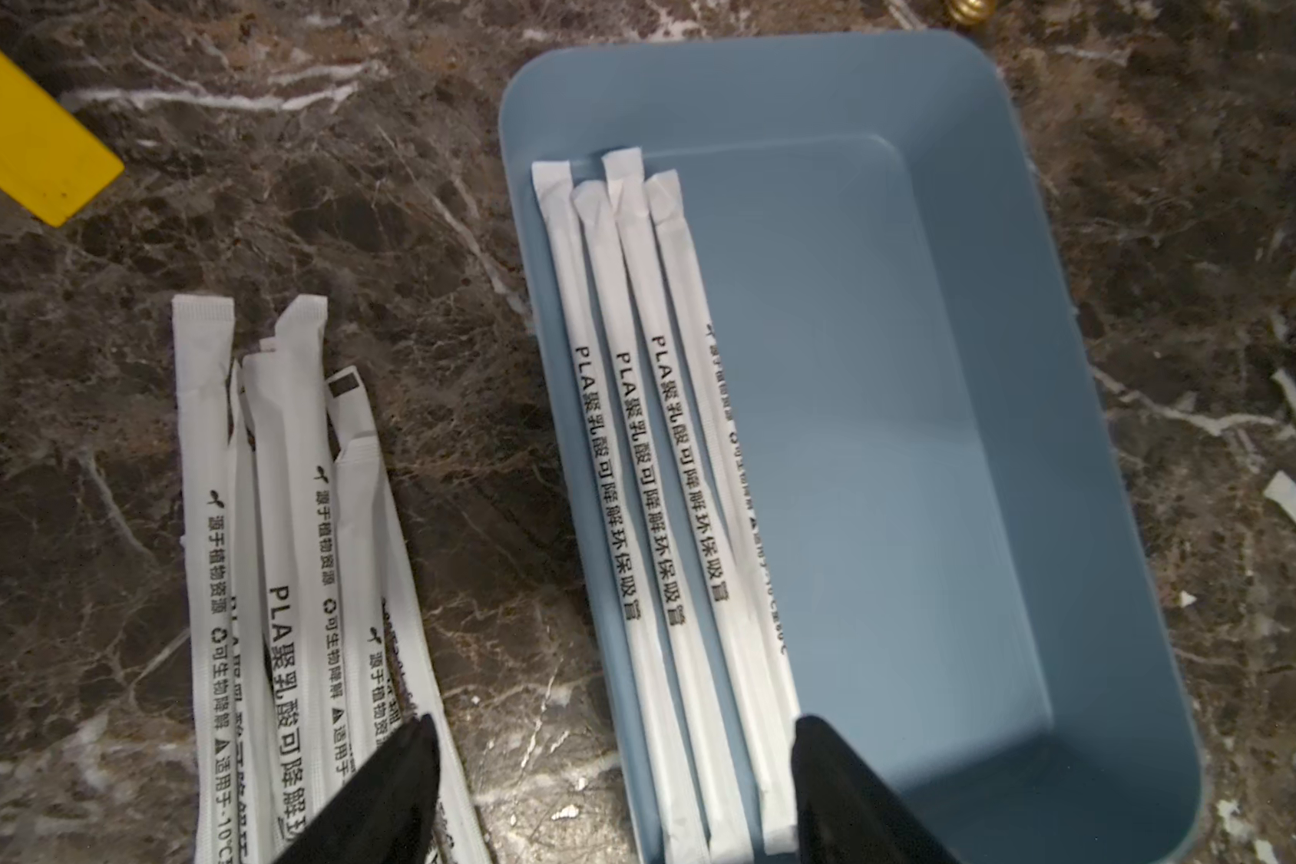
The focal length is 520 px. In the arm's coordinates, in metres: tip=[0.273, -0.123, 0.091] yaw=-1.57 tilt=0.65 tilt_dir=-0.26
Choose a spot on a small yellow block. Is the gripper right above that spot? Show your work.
Small yellow block: at (9, 142)
Where the gripper would land: (557, 645)
Gap right in the image ≈ -0.166 m
Gap up in the image ≈ 0.145 m
Image right, in the arm's axes = (cos(yaw), sin(yaw)) = (cos(-1.57), sin(-1.57)) = (0.001, -1.000)
Image up, in the arm's axes = (-sin(yaw), cos(yaw)) = (1.000, 0.001)
Move = gap right × image right + gap up × image up = -0.166 × (0.001, -1.000) + 0.145 × (1.000, 0.001) = (0.145, 0.166) m
Goal = tip + move = (0.273, -0.123) + (0.145, 0.166) = (0.418, 0.043) m
Distance to move = √(0.145² + 0.166²) = 0.220 m
Lined up (within 0.02 m)? 0.220 ≥ 0.02, so no
